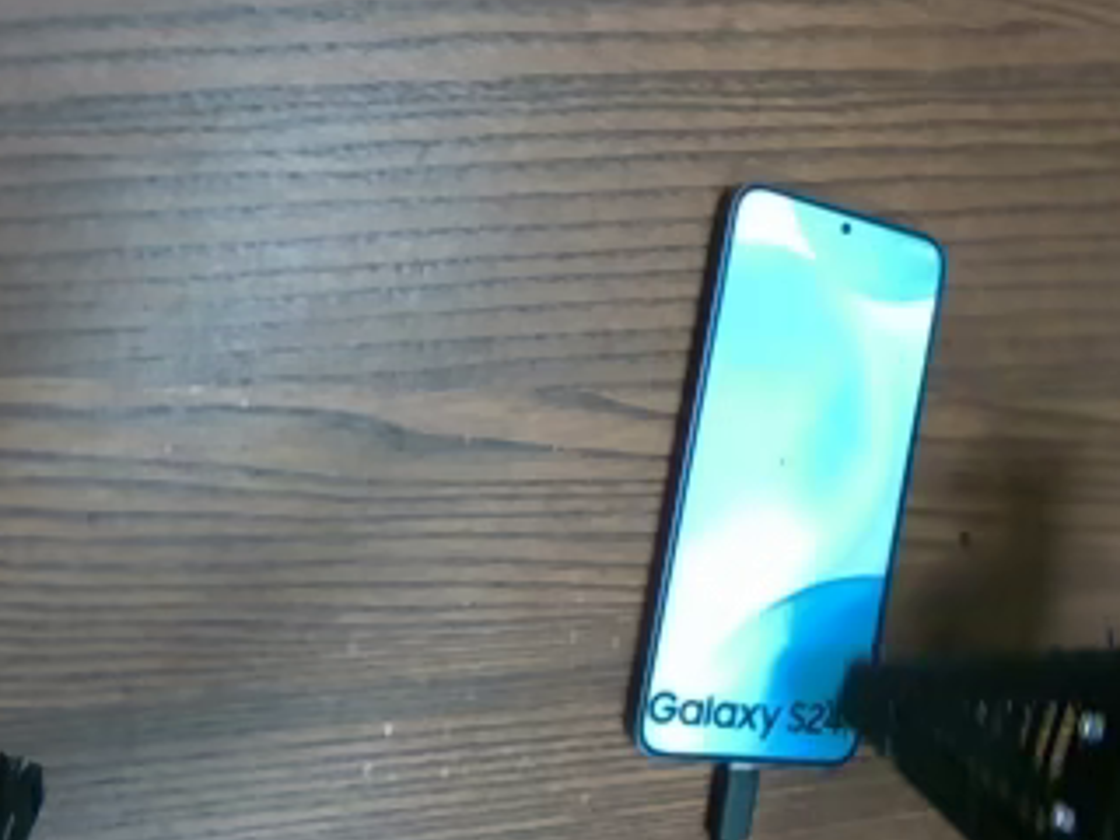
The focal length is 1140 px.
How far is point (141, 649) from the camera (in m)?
0.26
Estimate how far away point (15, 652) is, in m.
0.24
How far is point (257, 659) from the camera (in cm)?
26.7
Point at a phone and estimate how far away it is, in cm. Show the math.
Location: (782, 533)
Edge pixels: (739, 759), (840, 212)
Size in the image = √((840 - 739)² + (759 - 212)²) = 556 px
True size ≈ 15.5 cm
Distance from the camera = focal length × true size / size in the image = 1140 × 15.5 / 556 = 31.8 cm
